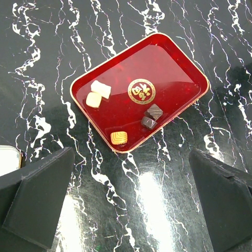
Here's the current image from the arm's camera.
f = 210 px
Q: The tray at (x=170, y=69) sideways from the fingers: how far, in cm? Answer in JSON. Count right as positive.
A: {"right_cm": 7.6}
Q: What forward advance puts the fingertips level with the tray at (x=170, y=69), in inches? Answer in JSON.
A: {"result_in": 11.4}
